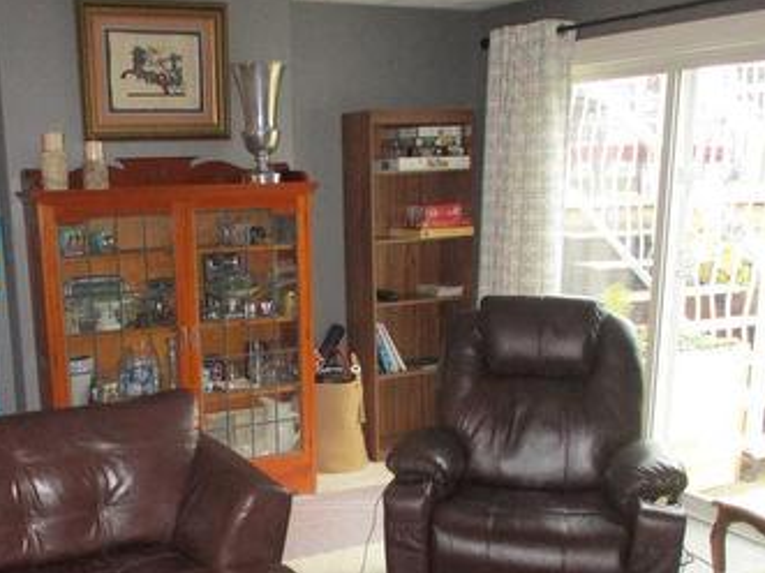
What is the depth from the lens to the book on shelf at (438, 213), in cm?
480.1
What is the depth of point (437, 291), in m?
5.008
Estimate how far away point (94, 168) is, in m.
3.902
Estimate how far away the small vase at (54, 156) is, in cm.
380.9
